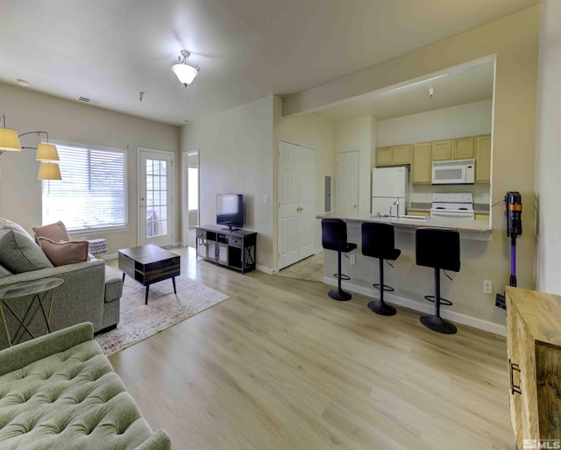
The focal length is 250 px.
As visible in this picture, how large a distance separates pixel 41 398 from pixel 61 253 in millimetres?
1546

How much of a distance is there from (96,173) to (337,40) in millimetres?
4786

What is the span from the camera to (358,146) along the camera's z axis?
5.44m

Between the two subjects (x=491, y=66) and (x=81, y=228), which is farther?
(x=81, y=228)

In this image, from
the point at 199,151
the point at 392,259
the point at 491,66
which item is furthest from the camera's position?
the point at 199,151

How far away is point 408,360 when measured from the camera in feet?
6.69

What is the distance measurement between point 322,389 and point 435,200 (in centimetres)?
466

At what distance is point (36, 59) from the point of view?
301 cm

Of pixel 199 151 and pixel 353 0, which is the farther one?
pixel 199 151

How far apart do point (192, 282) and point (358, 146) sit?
14.2 ft

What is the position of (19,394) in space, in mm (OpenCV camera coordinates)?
(-1127, 731, 1077)

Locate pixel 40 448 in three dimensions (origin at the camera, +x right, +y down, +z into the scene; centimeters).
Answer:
(-80, 74, 83)

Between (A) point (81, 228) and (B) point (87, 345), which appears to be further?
(A) point (81, 228)

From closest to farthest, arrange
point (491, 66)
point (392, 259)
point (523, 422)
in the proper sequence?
point (523, 422) < point (392, 259) < point (491, 66)

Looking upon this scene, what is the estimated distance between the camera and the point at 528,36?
86.8 inches

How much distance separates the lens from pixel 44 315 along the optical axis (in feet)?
5.91

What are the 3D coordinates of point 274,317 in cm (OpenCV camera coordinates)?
(-6, 102, 274)

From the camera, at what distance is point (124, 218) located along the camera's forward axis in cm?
525

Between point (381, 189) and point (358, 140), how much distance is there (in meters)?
1.18

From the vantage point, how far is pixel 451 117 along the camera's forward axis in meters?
4.84

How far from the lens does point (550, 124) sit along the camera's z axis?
5.83 feet

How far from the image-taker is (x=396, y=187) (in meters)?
5.13

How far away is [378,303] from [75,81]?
5.13 m
